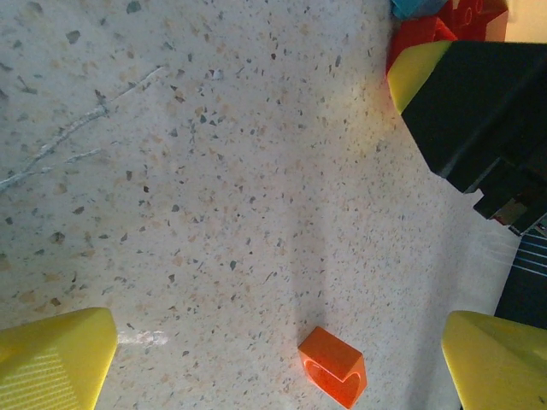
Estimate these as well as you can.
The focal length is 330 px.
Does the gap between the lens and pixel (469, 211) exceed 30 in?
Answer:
No
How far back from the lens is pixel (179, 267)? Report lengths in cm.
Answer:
12.3 cm
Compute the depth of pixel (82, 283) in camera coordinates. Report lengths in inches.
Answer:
3.9 in
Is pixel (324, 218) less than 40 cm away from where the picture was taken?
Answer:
Yes
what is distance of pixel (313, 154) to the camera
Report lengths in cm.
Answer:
15.9 cm
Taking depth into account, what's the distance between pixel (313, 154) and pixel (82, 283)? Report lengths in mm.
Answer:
108 mm
